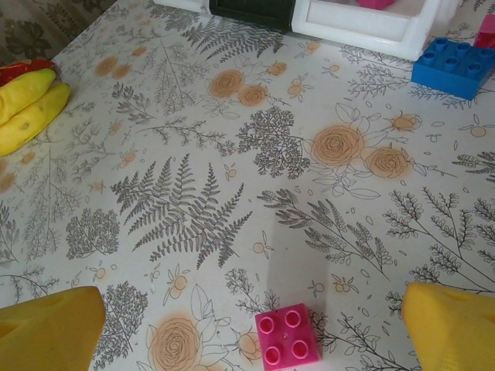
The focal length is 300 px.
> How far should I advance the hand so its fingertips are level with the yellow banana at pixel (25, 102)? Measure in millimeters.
312 millimeters
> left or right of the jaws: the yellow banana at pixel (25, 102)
left
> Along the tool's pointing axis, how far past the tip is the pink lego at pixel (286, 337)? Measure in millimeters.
50 millimeters
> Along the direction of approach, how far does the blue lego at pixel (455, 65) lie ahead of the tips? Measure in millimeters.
164 millimeters
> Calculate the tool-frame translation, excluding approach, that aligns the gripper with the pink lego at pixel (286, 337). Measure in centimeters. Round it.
right by 2 centimeters, then down by 8 centimeters
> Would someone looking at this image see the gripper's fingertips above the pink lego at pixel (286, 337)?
yes
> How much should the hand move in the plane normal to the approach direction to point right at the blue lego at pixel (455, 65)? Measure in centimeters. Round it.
right by 15 centimeters, then up by 6 centimeters
